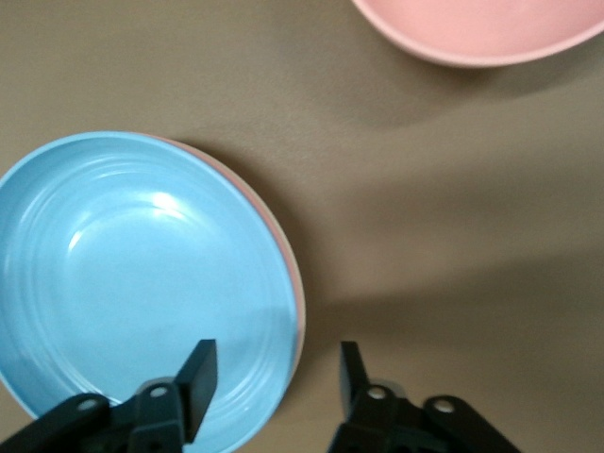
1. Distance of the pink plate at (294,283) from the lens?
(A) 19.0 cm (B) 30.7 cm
(A) 19.0 cm
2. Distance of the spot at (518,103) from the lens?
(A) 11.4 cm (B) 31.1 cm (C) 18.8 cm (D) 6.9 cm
(C) 18.8 cm
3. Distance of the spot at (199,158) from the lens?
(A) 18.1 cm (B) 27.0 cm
(A) 18.1 cm
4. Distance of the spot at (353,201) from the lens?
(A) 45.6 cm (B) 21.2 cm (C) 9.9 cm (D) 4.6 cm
(B) 21.2 cm
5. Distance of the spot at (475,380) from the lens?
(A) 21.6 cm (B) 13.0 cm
(A) 21.6 cm
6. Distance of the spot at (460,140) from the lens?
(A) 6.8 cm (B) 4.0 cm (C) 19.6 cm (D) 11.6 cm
(C) 19.6 cm
